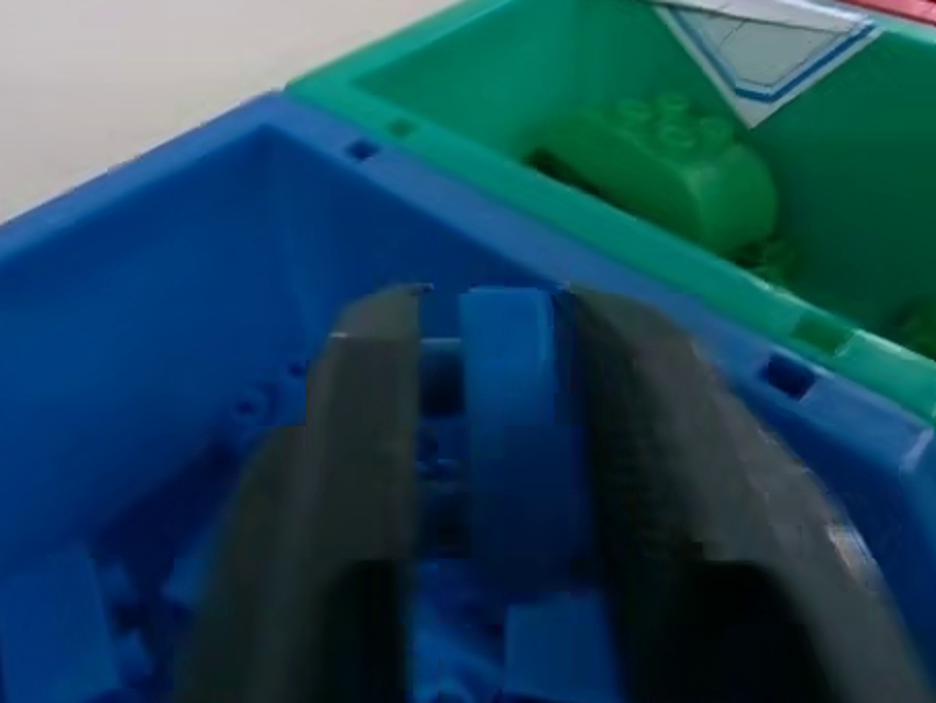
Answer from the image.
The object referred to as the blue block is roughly 31 millimeters long.
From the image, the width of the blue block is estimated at 12 millimeters.
